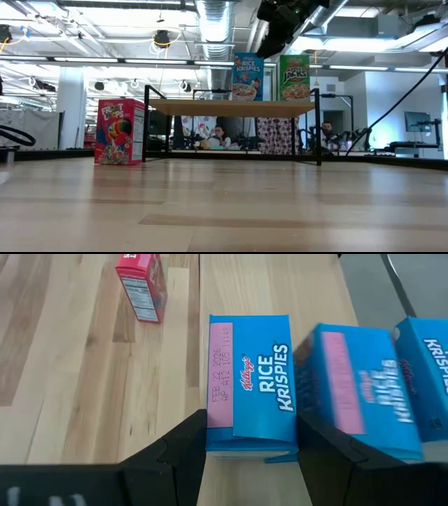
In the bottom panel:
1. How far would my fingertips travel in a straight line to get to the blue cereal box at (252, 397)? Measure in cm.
1.4
